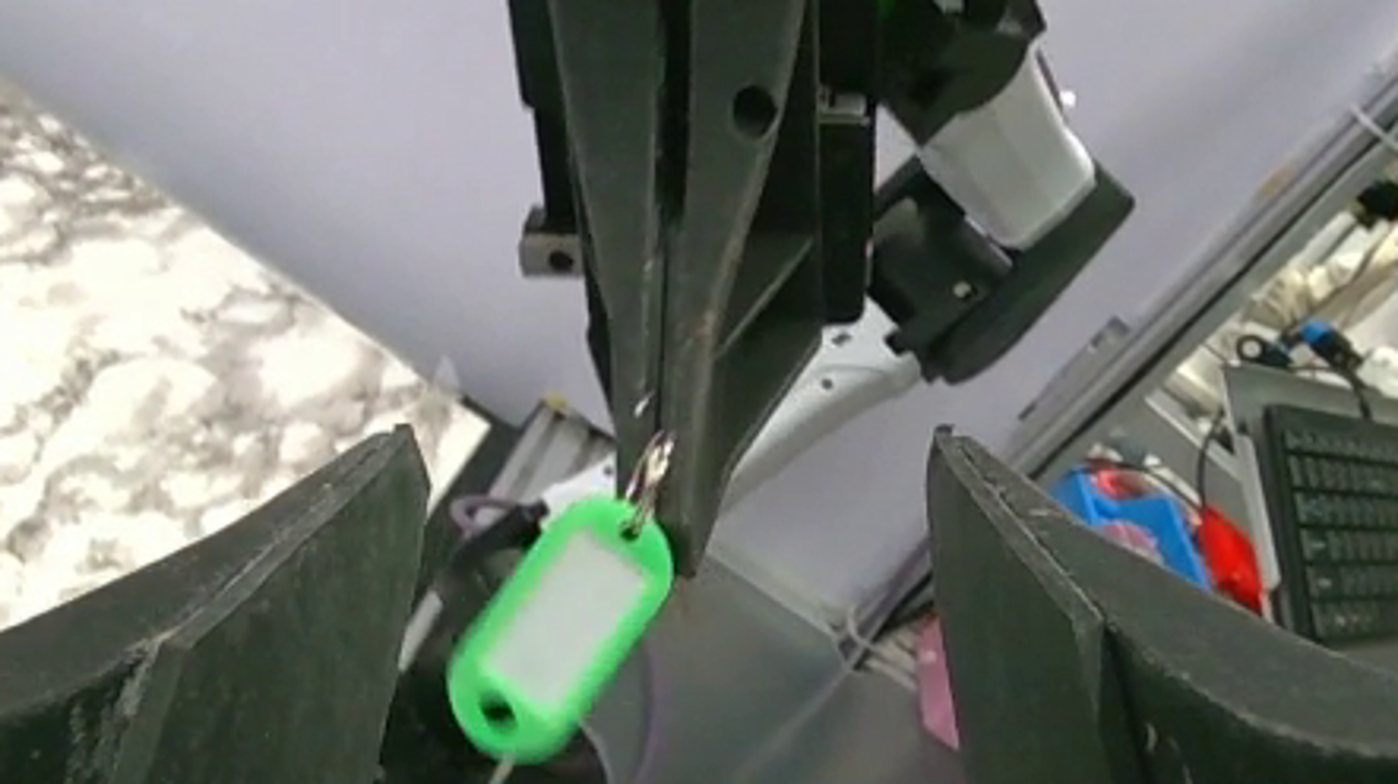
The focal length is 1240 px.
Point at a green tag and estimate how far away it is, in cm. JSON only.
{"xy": [580, 599], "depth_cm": 18.3}
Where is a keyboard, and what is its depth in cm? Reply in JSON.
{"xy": [1374, 504], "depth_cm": 71.3}
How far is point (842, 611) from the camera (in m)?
0.95
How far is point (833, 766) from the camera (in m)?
0.84
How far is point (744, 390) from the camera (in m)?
0.25
